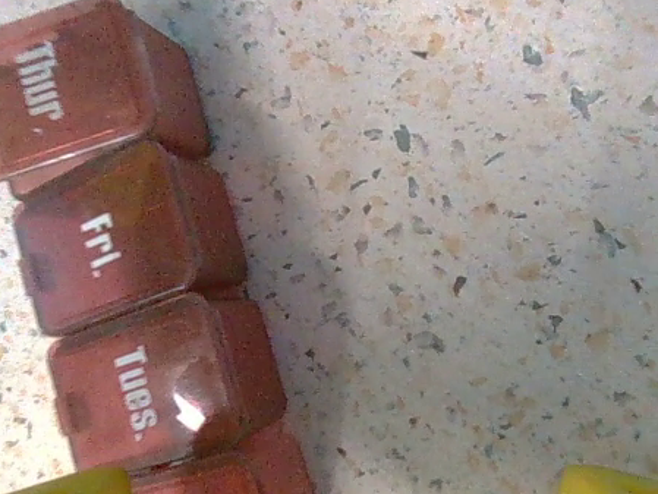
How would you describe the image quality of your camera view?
Grainy and slightly soft
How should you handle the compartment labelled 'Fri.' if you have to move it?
Grip it gently by its sides and keep it level so the lid stays shut.
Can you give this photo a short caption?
Red day-labelled pill organizer compartments on a speckled surface
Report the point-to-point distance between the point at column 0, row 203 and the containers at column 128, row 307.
7 cm.
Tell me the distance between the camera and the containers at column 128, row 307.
10 cm.
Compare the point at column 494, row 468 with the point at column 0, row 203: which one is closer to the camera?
The point at column 494, row 468.
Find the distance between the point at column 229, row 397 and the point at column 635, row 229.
7 cm.
